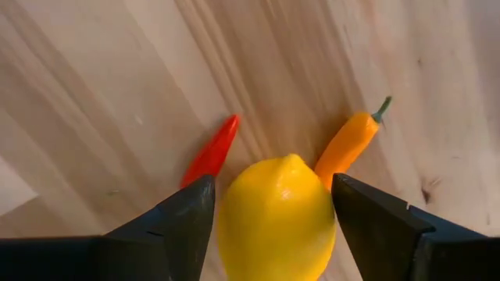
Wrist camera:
> Rotate this picture by 180°. Which side is the orange pepper near (348, 144) on relative to the red pepper near (211, 152), right or left?
left
> To avoid crossing, the arm entering from the image's right edge should take which object, the orange pepper near (348, 144) or the red pepper near (211, 152)?
the orange pepper
> Looking from the bottom of the picture upward, is the orange pepper near (348, 144) seen earlier than the lemon?
no
